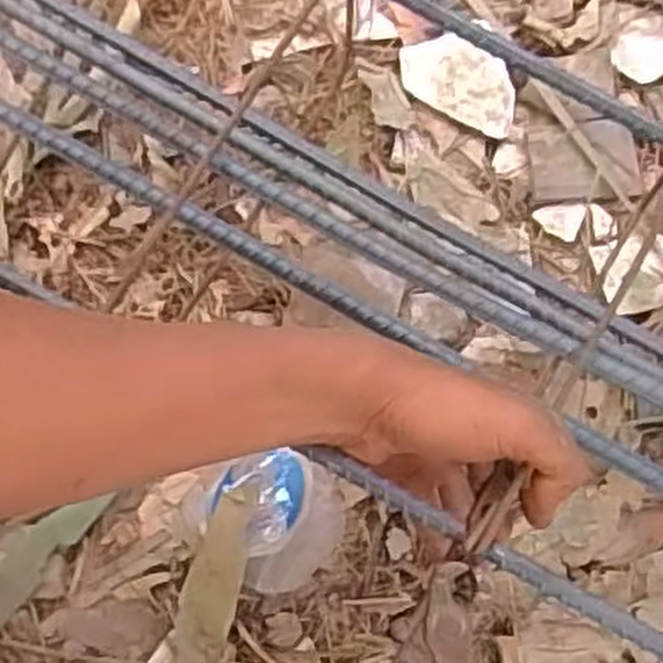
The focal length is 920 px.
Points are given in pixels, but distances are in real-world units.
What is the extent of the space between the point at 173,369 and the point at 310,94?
0.348 metres

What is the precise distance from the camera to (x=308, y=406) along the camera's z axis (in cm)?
37.4

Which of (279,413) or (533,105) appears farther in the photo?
(533,105)

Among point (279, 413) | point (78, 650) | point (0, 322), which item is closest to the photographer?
point (0, 322)

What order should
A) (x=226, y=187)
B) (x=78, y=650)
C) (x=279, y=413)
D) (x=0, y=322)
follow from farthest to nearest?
(x=226, y=187), (x=78, y=650), (x=279, y=413), (x=0, y=322)

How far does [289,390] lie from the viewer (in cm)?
36.5

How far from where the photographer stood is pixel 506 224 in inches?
24.00

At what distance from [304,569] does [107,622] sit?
0.118m

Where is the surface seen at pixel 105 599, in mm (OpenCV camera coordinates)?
(-132, 157, 533)

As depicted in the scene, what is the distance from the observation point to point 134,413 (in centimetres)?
32.8

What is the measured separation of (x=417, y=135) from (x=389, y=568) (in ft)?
0.938

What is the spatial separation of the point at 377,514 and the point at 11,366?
29.4 cm

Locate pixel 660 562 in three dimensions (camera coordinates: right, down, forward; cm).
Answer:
(19.3, 13.6, 52.0)

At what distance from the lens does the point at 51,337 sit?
1.042 ft

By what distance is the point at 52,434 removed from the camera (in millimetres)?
314

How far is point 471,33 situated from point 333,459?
0.736 feet

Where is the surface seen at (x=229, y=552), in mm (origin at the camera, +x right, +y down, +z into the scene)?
(-58, 125, 516)

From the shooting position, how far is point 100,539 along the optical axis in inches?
21.28

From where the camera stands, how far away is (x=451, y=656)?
1.235 ft

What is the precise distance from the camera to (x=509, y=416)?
0.378 meters

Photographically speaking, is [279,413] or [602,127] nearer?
[279,413]

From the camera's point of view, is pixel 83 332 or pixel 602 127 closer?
pixel 83 332

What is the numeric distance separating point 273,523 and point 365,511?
0.062m
